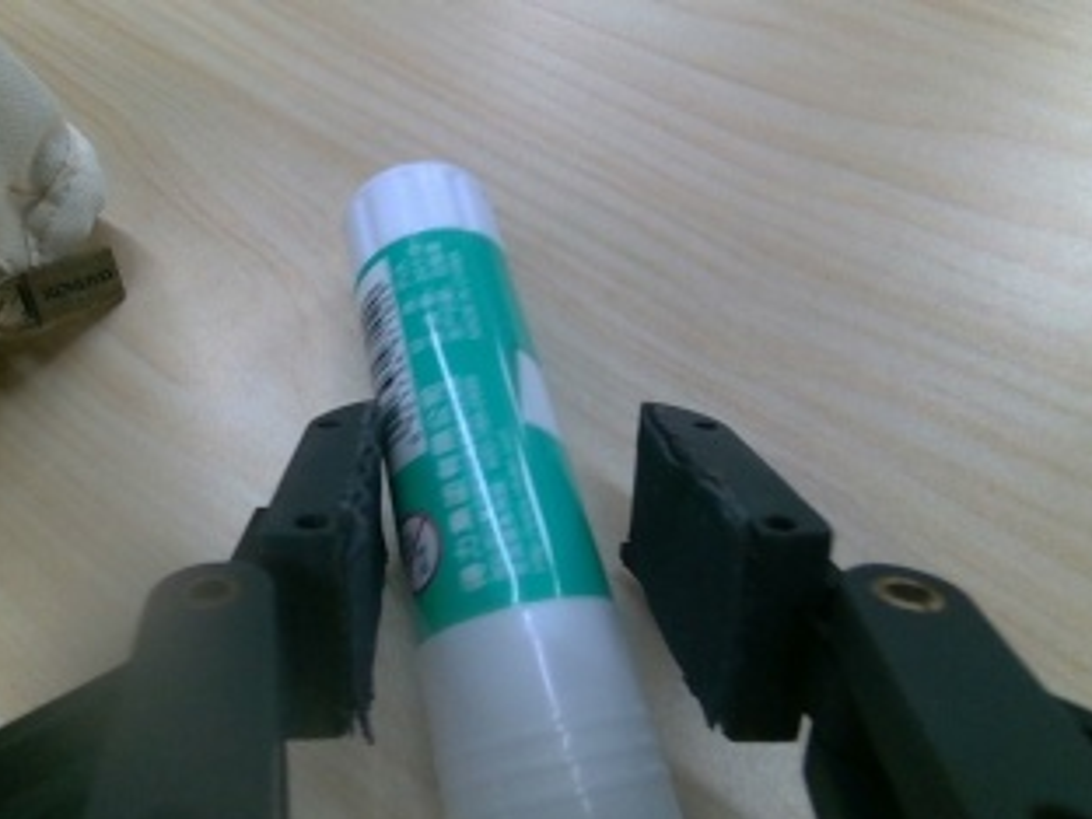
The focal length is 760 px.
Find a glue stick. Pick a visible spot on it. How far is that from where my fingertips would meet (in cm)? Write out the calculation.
Where the fingertips would meet: at (503, 463), depth ≈ 11.2 cm
Glue stick: at (551, 764), depth ≈ 6.7 cm
Forward = object depth - fingertip depth = 6.7 - 11.2 = -4.5 cm
Right of the fingertips ≈ 0.1 cm
Down from the fingertips ≈ 2.4 cm
Straight-line distance = √(forward² + right² + down²) = √((-4.5)² + 0.1² + 2.4²) = 5.1 cm
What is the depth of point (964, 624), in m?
0.062
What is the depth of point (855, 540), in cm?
11.6
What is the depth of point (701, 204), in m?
0.149
